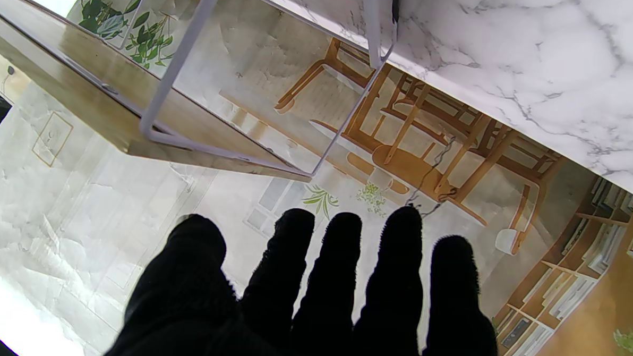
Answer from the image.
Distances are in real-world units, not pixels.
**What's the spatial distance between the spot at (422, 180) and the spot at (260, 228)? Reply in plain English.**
The distance is about 366 mm.

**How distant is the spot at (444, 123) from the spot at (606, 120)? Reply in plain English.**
383 mm or so.

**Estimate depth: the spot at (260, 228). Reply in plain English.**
Looks like 646 mm.

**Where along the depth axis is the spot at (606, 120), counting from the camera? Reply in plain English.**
That's 244 mm.

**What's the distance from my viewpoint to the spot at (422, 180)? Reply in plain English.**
Around 614 mm.

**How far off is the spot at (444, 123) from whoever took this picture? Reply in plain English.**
It's about 621 mm away.

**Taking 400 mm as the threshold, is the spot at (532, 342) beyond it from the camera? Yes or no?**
yes

